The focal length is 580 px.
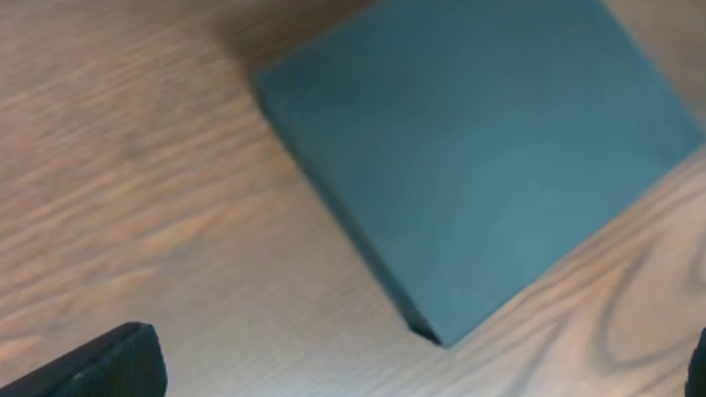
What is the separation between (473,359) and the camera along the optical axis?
0.391m

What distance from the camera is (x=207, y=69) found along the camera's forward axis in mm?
396

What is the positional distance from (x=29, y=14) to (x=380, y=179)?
0.263 metres

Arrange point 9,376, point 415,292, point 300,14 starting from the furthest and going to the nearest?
point 300,14 > point 9,376 > point 415,292

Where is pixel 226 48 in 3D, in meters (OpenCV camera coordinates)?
(-0.086, -0.104, 0.400)

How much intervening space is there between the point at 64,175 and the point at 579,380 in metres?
0.367

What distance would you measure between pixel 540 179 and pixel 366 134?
10.2 cm

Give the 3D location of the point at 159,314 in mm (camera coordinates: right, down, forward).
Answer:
(-117, 71, 376)

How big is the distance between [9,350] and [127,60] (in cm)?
18.8

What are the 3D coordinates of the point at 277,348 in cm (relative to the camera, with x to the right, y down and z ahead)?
(-4.6, 9.4, 38.0)

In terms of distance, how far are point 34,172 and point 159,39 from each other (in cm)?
11.3

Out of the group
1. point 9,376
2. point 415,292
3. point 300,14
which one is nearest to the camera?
point 415,292

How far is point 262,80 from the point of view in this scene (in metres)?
0.316

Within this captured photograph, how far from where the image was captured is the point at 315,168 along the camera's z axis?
31.7cm

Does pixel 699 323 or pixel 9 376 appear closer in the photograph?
pixel 9 376

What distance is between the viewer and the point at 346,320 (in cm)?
38.6

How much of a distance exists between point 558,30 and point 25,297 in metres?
0.357

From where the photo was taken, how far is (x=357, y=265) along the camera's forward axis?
0.391 meters

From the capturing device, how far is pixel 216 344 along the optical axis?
377mm

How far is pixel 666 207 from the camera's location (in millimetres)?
418

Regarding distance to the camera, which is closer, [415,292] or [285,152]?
[415,292]

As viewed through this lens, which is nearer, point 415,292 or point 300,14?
point 415,292

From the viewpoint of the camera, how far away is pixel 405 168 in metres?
0.314
